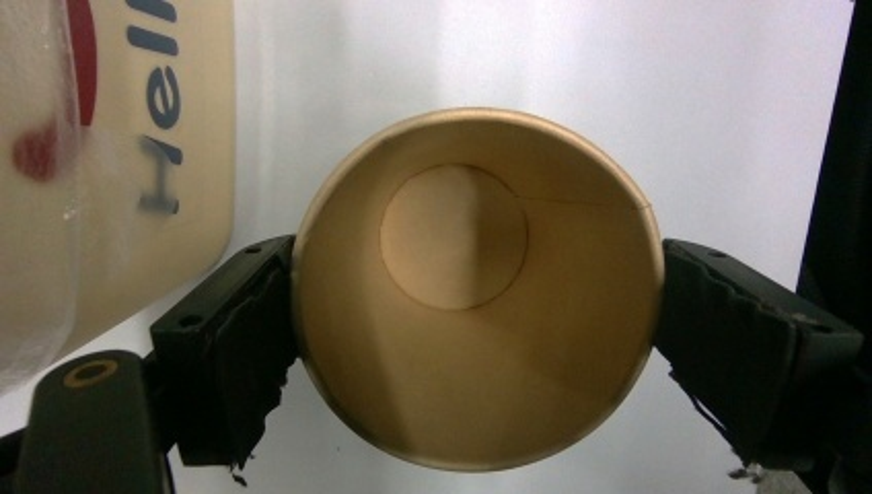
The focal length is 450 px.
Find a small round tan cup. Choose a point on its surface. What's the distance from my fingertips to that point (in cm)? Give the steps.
Where the fingertips would meet: at (476, 255), depth ≈ 11.2 cm
Small round tan cup: at (476, 276), depth ≈ 16.1 cm
Ahead = object depth - fingertip depth = 16.1 - 11.2 = 4.9 cm
Right of the fingertips ≈ 0.4 cm
Down from the fingertips ≈ 0.9 cm
Straight-line distance = √(ahead² + right² + down²) = √(4.9² + 0.4² + 0.9²) = 5.0 cm
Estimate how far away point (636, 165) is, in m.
0.16
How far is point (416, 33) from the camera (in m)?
0.15
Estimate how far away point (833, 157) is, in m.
0.16
